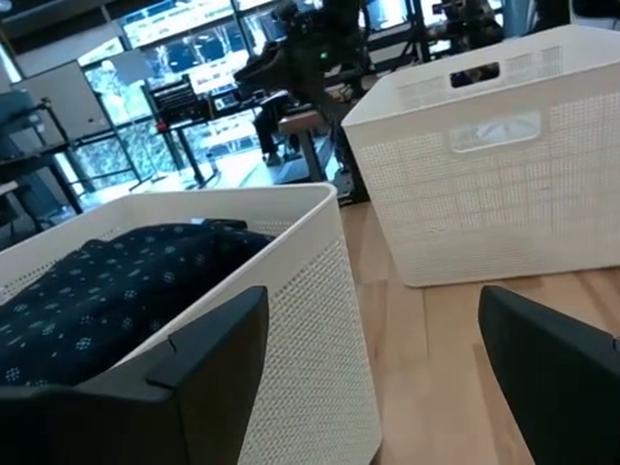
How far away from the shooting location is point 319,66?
63.4 cm

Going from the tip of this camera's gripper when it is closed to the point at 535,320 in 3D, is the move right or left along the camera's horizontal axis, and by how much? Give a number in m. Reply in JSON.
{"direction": "right", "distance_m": 0.030}

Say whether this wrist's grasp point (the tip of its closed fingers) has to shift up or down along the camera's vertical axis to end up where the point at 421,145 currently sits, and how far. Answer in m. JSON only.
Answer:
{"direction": "up", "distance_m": 0.109}

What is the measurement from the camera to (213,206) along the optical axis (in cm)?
35.2

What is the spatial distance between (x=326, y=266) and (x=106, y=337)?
0.426 ft

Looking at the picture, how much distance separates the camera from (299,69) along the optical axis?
2.049 feet

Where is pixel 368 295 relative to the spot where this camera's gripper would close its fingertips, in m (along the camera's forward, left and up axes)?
(0.444, -0.062, -0.063)

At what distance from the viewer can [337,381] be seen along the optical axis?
0.28m

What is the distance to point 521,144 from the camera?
398 millimetres

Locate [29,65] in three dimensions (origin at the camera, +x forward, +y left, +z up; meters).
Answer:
(4.731, 3.073, 1.835)

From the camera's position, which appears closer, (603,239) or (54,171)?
(603,239)

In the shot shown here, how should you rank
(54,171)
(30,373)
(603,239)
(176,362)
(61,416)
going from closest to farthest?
(61,416) < (176,362) < (30,373) < (603,239) < (54,171)

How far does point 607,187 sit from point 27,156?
4871 mm

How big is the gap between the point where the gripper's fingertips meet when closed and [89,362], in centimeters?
11.2

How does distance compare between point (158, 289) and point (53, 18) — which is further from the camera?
point (53, 18)

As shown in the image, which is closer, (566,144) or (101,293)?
(101,293)

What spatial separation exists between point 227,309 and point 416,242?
416 mm

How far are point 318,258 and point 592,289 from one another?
1.125ft

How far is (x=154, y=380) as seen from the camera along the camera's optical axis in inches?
2.47

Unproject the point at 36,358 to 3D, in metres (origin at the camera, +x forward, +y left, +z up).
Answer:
(0.158, 0.100, -0.046)

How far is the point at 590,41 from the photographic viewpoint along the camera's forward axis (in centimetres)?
51.0

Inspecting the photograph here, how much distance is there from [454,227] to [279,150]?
12.944 ft

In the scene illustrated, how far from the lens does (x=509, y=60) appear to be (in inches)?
25.26

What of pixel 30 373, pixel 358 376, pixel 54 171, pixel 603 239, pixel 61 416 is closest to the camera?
pixel 61 416

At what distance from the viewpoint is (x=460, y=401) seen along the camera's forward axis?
14.18 inches

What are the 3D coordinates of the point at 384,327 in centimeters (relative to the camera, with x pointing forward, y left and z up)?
(48.5, -8.7, -11.1)
